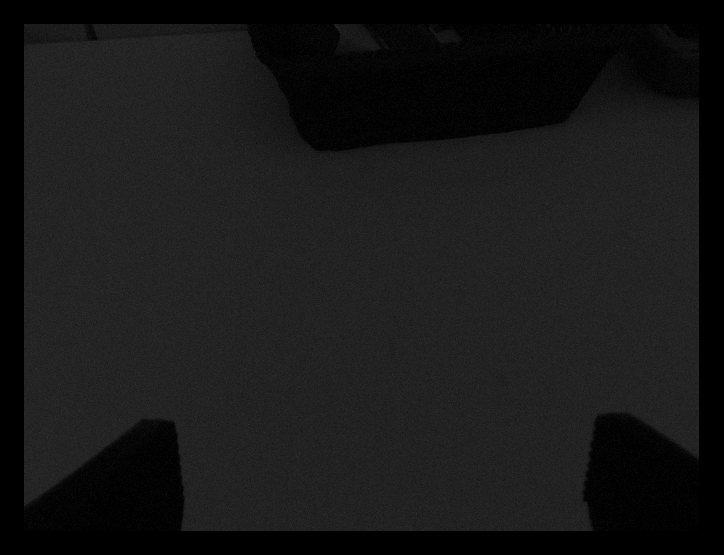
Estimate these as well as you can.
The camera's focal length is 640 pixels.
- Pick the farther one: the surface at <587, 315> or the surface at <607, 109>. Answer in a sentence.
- The surface at <607, 109>, it's more distant.
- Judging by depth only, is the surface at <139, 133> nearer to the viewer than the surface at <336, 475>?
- No.
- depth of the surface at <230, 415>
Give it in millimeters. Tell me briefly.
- 398 mm.
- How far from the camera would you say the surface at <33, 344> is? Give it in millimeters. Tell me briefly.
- 423 mm from the camera.
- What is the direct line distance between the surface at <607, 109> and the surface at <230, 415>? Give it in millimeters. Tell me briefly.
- Just about 427 mm.
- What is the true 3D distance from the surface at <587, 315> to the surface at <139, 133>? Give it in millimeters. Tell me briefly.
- Close to 389 mm.
